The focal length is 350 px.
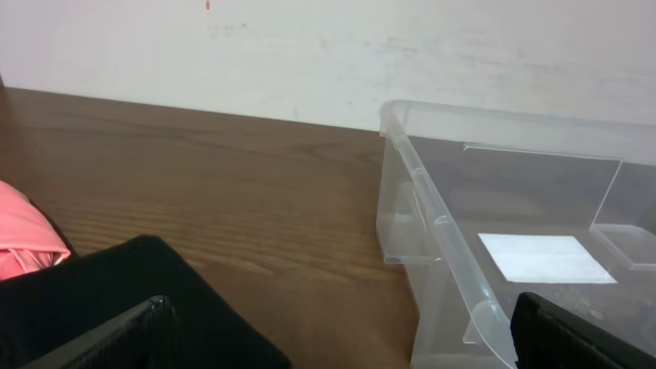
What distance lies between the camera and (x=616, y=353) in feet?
0.196

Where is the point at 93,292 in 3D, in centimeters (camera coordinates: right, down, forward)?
(-15.1, 7.0, 22.8)

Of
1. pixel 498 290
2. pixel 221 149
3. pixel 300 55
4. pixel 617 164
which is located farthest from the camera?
pixel 300 55

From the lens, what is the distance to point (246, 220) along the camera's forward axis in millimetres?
377

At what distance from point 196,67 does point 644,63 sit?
2.306 ft

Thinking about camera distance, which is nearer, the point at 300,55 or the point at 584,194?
the point at 584,194

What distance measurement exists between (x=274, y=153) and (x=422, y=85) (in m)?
0.260

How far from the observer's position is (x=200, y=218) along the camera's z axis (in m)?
0.371

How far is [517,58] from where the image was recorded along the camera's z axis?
21.00 inches

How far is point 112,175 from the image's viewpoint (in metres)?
0.420

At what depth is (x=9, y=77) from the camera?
0.597 meters

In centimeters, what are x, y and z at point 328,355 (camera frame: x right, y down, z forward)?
(0.0, 12.5, 25.7)

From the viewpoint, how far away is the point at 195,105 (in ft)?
1.988

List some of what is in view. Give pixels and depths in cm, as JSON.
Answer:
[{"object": "plain off-white wall", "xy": [311, 47], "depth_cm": 54.1}]

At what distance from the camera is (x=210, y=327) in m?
0.228

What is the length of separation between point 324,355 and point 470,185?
0.777 feet

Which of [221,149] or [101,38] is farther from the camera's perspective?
[101,38]

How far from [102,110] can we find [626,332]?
0.721m
